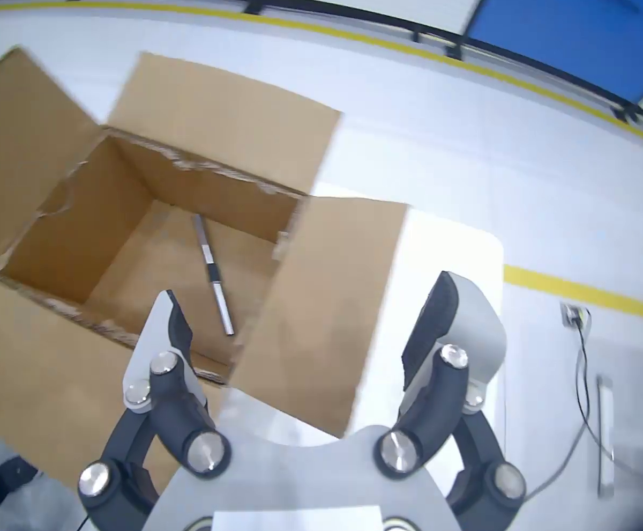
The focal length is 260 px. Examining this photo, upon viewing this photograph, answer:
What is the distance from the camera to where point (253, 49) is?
1.64 meters

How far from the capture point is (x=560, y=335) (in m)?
1.13

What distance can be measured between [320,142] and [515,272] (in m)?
1.29

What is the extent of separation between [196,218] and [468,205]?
1302mm

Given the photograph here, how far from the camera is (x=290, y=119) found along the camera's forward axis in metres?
0.33

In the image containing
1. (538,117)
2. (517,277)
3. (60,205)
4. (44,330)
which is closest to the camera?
(44,330)

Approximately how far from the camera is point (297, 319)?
0.25 meters

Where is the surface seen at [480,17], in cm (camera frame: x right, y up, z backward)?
(104.3, 161.4, -158.5)

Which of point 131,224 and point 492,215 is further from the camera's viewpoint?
point 492,215

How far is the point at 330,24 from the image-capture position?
1827mm

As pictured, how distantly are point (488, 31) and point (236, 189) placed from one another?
2.32m

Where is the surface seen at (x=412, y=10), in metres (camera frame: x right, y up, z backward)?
(0.606, 1.697, -1.642)

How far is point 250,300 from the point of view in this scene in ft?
1.39

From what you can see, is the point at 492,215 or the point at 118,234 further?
the point at 492,215

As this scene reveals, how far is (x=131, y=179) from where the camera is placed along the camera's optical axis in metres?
0.41

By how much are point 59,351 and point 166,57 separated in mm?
396

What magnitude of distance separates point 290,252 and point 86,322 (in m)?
0.22

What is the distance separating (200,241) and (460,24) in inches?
90.42

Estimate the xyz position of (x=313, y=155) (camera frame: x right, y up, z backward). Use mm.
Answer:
(-13, 135, -328)

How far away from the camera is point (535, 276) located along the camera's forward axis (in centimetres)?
122.2

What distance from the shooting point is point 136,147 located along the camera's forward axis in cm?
34.0

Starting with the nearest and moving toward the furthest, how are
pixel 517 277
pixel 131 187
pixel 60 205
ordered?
pixel 60 205, pixel 131 187, pixel 517 277

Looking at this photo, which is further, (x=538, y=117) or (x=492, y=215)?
(x=538, y=117)
